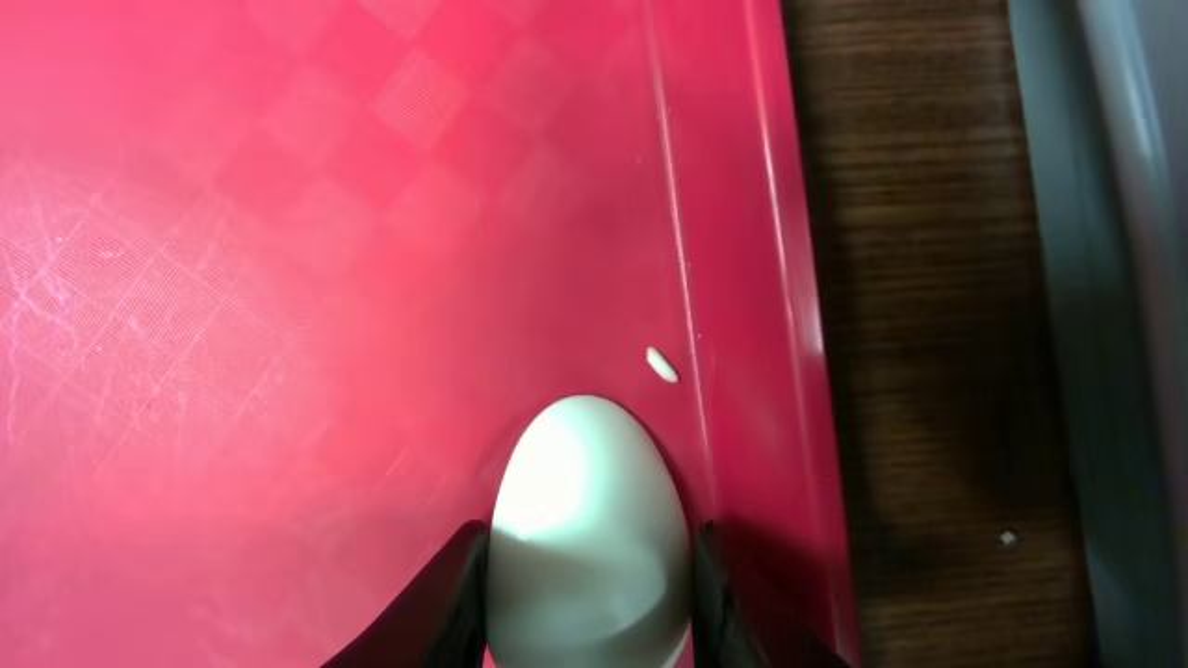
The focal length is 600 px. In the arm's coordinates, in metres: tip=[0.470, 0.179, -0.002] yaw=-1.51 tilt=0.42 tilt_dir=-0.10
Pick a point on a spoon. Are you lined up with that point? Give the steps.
Spoon: at (585, 501)
Going straight down, the gripper lands at: (586, 553)
Error right in the picture ≈ 0.000 m
Error up in the picture ≈ 0.010 m
Picture right, in the arm's axes = (cos(yaw), sin(yaw)) = (cos(-1.51), sin(-1.51)) = (0.061, -0.998)
Picture up, in the arm's axes = (-sin(yaw), cos(yaw)) = (0.998, 0.061)
Move = error right × picture right + error up × picture up = 0.000 × (0.061, -0.998) + 0.010 × (0.998, 0.061) = (0.010, 0.001) m
Target = tip + move = (0.470, 0.179) + (0.010, 0.001) = (0.480, 0.180) m
Length of the move = √(0.010² + 0.001²) = 0.010 m
Lined up (within 0.02 m)? 0.010 < 0.02, so yes
